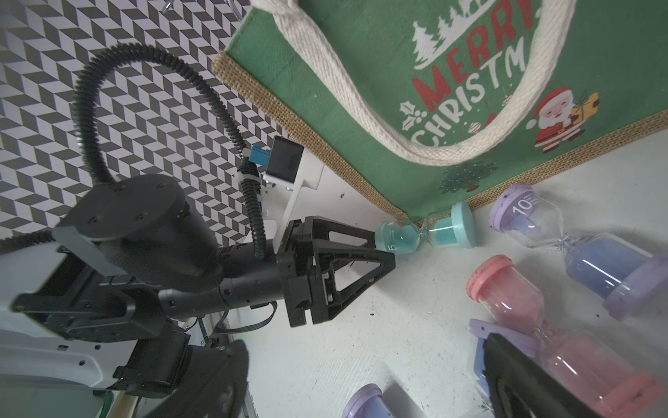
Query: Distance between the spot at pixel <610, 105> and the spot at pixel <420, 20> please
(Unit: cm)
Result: Looks like 16.8 cm.
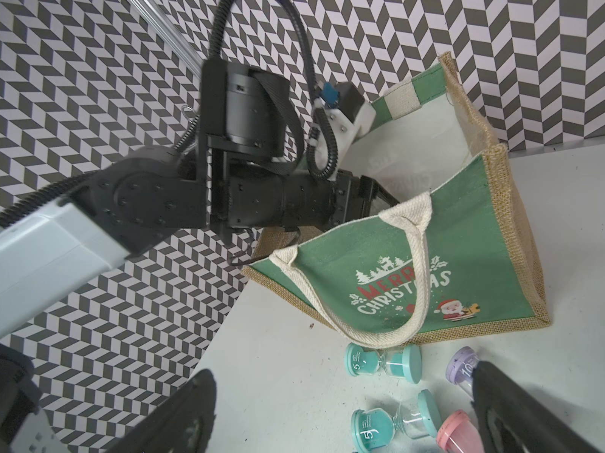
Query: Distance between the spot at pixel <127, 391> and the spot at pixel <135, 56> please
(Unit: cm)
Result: Looks like 73.3 cm.
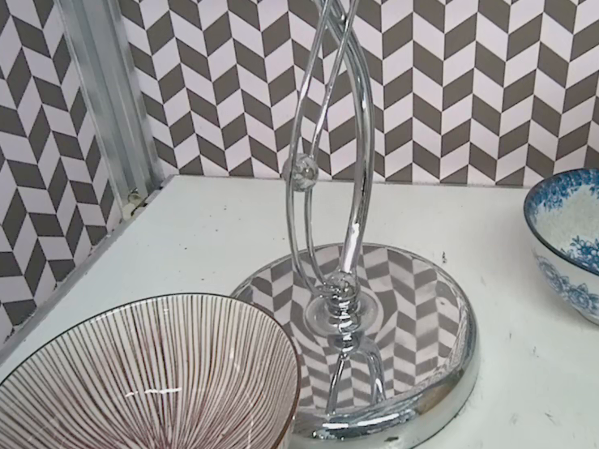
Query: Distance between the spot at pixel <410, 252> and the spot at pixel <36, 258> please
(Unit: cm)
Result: Looks like 31.0 cm.
